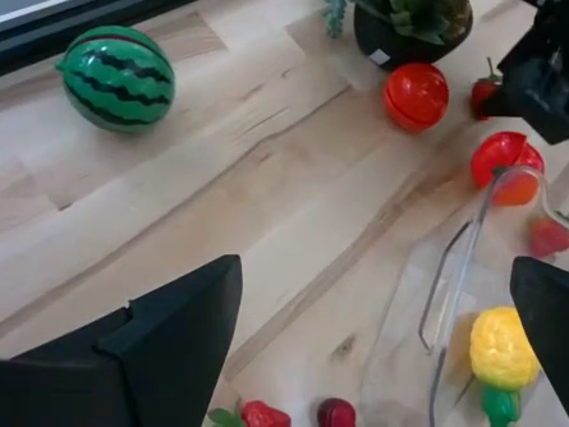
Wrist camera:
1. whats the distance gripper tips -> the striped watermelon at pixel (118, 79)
20.2 cm
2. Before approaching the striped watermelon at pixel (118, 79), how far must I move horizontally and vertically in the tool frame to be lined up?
left 13.6 cm, up 4.0 cm
